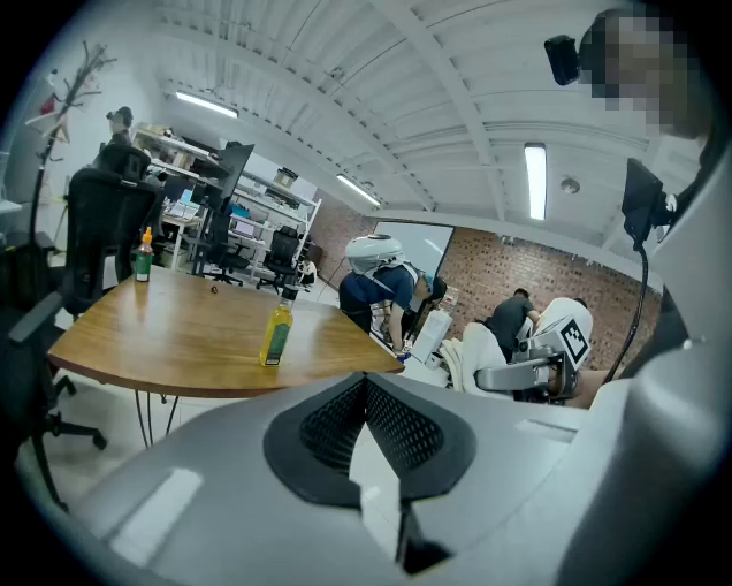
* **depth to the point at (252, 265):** 2.96 m.
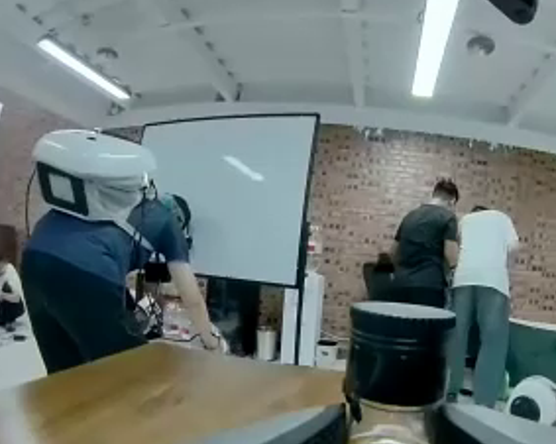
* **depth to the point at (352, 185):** 3.07 m.
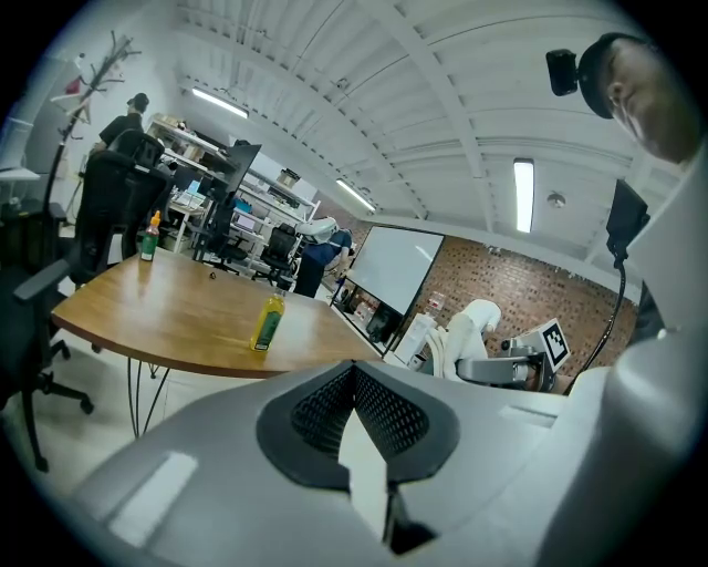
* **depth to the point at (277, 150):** 3.05 m.
